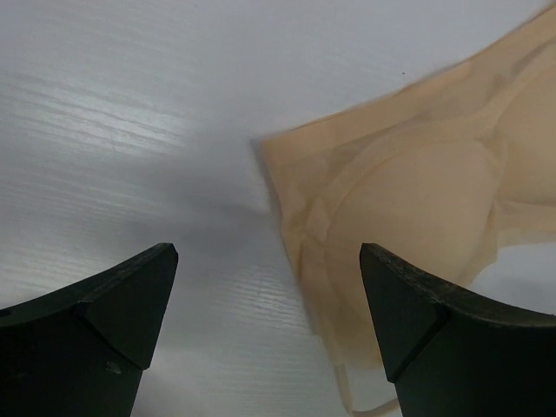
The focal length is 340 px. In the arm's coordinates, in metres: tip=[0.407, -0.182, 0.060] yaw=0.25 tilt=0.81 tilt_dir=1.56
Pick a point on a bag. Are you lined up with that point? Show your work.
Bag: pixel (435, 173)
Where the gripper would land, going straight down: (249, 233)
Error right in the image ≈ 0.120 m
Error up in the image ≈ 0.033 m
Image right, in the arm's axes = (cos(yaw), sin(yaw)) = (cos(0.25), sin(0.25)) = (0.969, 0.247)
Image up, in the arm's axes = (-sin(yaw), cos(yaw)) = (-0.247, 0.969)
Move = error right × image right + error up × image up = 0.120 × (0.969, 0.247) + 0.033 × (-0.247, 0.969) = (0.108, 0.062) m
New position = tip + move = (0.407, -0.182) + (0.108, 0.062) = (0.515, -0.120) m
Length of the move = √(0.108² + 0.062²) = 0.125 m
Lined up (within 0.02 m)? 0.125 ≥ 0.02, so no
